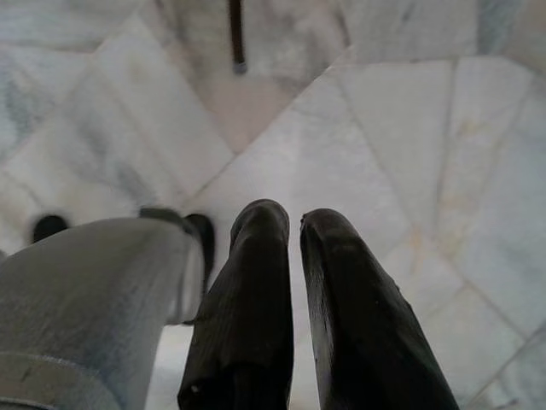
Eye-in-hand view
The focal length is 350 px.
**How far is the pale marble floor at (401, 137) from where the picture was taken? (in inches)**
approx. 25.0 in

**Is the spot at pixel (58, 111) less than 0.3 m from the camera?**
no

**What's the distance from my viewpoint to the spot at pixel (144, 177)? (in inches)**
approx. 24.3 in

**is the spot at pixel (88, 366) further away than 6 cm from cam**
yes

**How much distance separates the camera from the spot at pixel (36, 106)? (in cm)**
approx. 60.3 cm

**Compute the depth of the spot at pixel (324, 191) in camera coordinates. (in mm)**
approx. 631 mm

